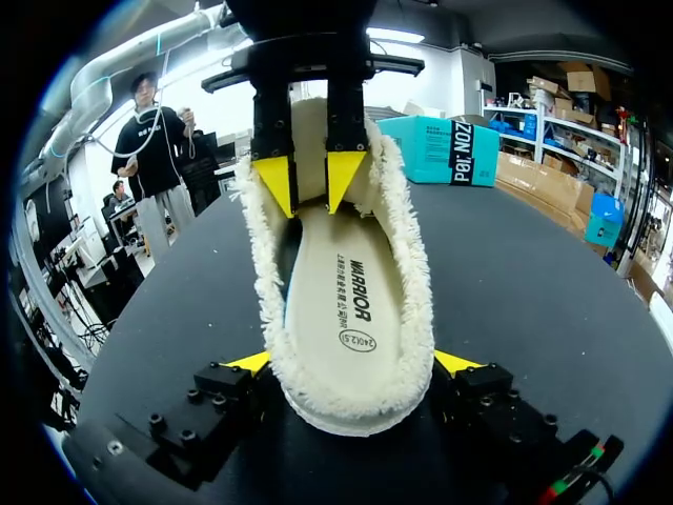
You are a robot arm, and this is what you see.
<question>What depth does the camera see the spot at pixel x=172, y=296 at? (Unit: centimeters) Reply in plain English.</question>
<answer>The estimated depth of the spot at pixel x=172, y=296 from the camera is 16.5 cm.</answer>
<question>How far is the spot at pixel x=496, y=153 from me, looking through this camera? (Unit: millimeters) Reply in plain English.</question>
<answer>In this image, the depth of the spot at pixel x=496, y=153 is roughly 383 mm.</answer>
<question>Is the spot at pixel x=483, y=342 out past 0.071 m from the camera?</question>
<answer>Yes.</answer>
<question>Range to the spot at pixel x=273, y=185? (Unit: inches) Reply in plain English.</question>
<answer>The spot at pixel x=273, y=185 appears at a camera distance of 4.3 in.</answer>
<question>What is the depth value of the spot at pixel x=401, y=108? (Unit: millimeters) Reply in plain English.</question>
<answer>From the lens, the spot at pixel x=401, y=108 is about 2409 mm away.</answer>
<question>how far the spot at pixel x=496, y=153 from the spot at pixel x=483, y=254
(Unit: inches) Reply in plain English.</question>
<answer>The segment joining the spot at pixel x=496, y=153 and the spot at pixel x=483, y=254 has a length of 14.8 in.</answer>
